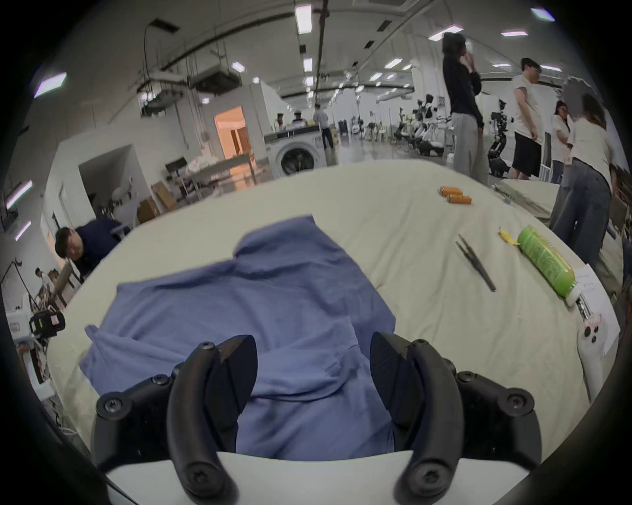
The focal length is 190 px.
Where along the depth axis is pixel (171, 242), counting from the camera in millimeters? Tell me briefly.
Close to 541 mm.
Less than 280 mm from the camera: is that where pixel (354, 415) is? (Y/N)
Y
Now find how far pixel (156, 195) is from pixel (171, 242). Measure in millimeters. Tell me briefly.
Estimated: 5547 mm.
Pixel (203, 259) from pixel (445, 325), distance in millimeters? Tell me briefly.
It's about 480 mm.
what is distance of pixel (203, 259) to the camera
Measure in millimeters. Tell me briefly.
Looks like 395 mm.
